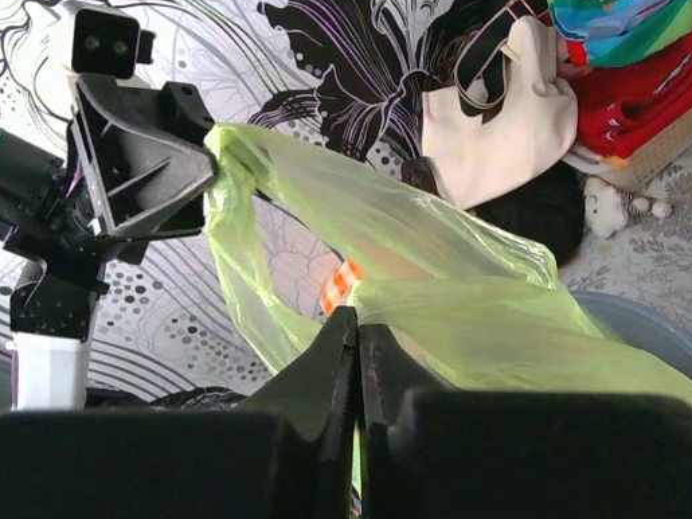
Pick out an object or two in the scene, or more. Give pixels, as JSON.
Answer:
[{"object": "trash bag", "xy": [461, 281]}]

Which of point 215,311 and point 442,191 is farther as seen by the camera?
point 215,311

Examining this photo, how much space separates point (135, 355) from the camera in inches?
34.96

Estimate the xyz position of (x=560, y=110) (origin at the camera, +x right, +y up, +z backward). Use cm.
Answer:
(27.4, 18.9, -65.4)

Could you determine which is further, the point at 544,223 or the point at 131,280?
the point at 131,280

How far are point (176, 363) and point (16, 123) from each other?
1.505 feet

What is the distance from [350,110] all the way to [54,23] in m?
0.429

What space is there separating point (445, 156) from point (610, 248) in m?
0.289

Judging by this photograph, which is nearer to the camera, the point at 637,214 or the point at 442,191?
the point at 637,214

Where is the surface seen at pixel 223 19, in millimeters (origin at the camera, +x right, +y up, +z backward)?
(-170, 334, -719)

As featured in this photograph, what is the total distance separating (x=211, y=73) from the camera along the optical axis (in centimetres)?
74.4

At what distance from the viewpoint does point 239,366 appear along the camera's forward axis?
0.982 metres

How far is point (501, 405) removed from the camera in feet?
0.113

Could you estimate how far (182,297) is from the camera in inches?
34.51

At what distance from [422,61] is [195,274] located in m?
0.521

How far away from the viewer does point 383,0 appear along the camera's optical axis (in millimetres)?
797

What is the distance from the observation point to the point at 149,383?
922 millimetres

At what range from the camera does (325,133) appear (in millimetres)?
857
